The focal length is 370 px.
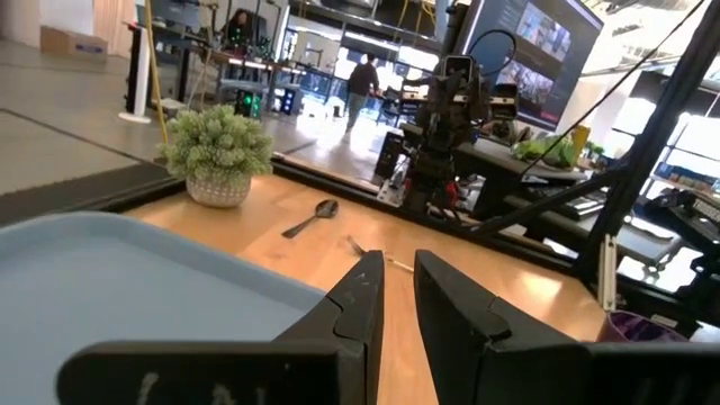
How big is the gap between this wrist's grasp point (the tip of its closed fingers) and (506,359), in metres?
0.06

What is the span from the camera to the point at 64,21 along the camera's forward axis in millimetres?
4749

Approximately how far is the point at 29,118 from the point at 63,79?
1.82 meters

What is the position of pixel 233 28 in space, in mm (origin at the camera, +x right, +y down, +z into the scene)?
(-1572, -2160, 4397)

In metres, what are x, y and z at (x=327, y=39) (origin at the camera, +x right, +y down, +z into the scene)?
(-0.475, -2.267, 4.942)

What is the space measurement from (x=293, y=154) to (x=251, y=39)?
1694 mm

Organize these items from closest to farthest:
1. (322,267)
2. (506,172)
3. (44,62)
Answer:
1. (322,267)
2. (506,172)
3. (44,62)

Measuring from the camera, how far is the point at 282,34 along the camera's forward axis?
487.0cm

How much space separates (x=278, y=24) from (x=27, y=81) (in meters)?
2.82

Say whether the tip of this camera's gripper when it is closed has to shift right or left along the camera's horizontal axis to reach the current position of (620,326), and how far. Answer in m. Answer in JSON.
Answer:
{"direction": "right", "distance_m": 0.232}

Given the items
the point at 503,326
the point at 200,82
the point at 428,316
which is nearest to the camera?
the point at 503,326

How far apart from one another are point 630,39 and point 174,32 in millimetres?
5234

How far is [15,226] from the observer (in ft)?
1.10

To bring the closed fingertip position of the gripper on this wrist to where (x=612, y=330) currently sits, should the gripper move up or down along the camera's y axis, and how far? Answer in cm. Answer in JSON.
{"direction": "down", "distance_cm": 8.4}

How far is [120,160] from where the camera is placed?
8.712ft

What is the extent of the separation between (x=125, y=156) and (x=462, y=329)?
326.3 cm

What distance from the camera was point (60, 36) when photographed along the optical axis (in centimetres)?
476.7

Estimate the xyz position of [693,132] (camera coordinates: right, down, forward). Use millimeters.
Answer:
(3481, -783, 3796)

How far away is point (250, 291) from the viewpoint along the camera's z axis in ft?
1.26

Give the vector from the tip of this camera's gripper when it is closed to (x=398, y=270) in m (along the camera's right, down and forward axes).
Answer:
(0.042, 0.074, 0.422)

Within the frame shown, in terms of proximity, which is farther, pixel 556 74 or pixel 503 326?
pixel 556 74

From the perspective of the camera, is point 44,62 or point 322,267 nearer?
point 322,267

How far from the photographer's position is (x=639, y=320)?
0.34 meters

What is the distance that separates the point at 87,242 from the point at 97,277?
0.07 m

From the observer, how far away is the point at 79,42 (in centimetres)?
487.3

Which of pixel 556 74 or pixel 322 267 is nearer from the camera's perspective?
pixel 322 267

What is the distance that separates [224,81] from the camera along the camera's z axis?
426.6cm
